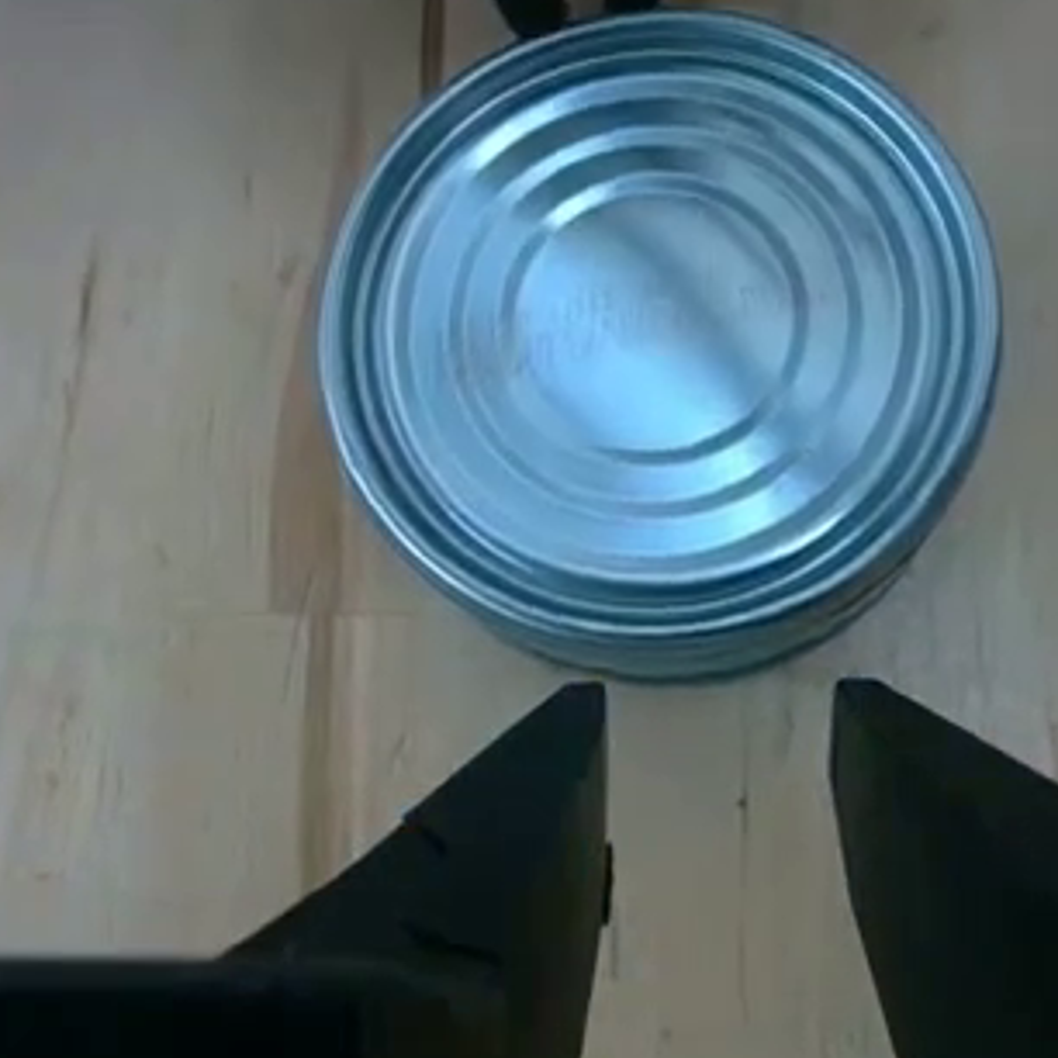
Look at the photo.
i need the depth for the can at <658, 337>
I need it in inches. 5.3 inches.
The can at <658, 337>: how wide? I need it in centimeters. Around 8.2 centimeters across.
